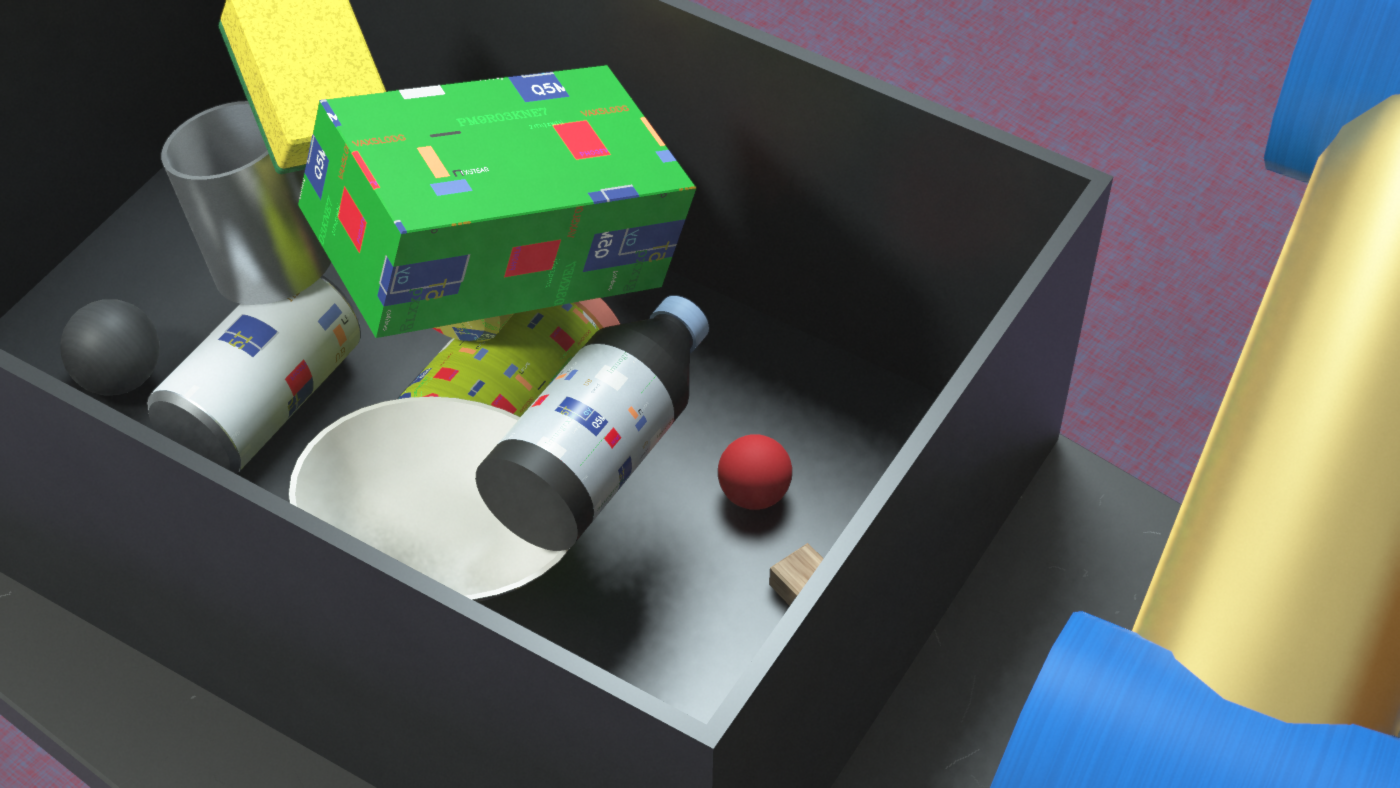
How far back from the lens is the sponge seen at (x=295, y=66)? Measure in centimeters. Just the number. 127
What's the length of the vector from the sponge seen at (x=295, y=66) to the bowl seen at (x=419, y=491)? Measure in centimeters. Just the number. 24
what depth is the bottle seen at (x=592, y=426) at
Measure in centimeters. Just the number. 117
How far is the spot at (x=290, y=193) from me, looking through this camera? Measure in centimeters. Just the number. 130
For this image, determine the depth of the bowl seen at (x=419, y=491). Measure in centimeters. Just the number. 124
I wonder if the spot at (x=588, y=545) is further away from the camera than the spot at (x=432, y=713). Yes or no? Yes
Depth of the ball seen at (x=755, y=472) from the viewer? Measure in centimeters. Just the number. 130
